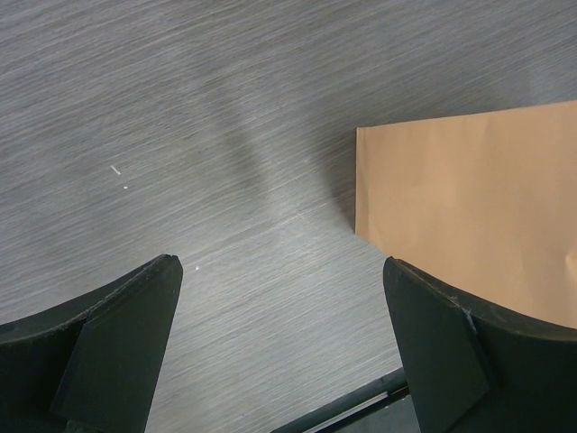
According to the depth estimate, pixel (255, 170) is 13.6 in from the camera.
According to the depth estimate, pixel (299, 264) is 14.7 in from the camera.
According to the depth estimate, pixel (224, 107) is 12.9 in from the camera.
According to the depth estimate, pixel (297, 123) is 13.5 in from the camera.
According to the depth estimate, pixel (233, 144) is 13.2 in from the camera.
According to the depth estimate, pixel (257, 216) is 13.9 in from the camera.
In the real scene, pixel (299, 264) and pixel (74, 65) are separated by 10.8 in, point to point.
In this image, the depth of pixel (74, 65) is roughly 11.8 in.
